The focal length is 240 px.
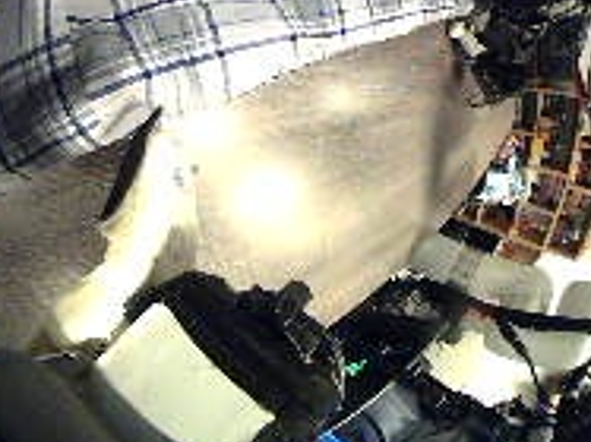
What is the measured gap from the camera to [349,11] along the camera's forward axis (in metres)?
0.095

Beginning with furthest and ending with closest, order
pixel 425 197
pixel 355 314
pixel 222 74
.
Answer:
pixel 355 314, pixel 425 197, pixel 222 74

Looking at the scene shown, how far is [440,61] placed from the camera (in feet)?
0.651

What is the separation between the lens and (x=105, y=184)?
4.04 inches

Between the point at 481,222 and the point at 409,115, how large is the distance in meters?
2.647

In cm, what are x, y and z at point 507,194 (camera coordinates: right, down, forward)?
(136.5, -6.4, 122.4)

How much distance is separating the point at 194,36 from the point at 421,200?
30.5 cm

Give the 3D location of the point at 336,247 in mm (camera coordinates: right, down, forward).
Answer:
(37, 25, 223)

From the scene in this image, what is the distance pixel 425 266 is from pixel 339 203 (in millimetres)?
350

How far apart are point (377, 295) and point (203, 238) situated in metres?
0.466

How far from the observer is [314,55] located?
3.92 inches

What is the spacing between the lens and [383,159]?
8.15 inches

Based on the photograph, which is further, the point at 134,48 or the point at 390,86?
the point at 390,86

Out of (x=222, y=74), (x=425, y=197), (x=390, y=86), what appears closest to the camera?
(x=222, y=74)

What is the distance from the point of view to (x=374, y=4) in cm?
10.1

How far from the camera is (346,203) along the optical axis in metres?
0.203

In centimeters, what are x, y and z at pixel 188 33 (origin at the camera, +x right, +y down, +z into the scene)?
(-4.4, -6.8, 6.8)

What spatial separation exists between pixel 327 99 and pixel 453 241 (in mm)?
435

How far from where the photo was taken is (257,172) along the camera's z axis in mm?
144

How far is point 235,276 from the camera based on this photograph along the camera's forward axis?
0.571ft

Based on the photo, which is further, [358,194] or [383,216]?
[383,216]

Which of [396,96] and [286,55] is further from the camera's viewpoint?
[396,96]

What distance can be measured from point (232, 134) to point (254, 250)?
0.083m
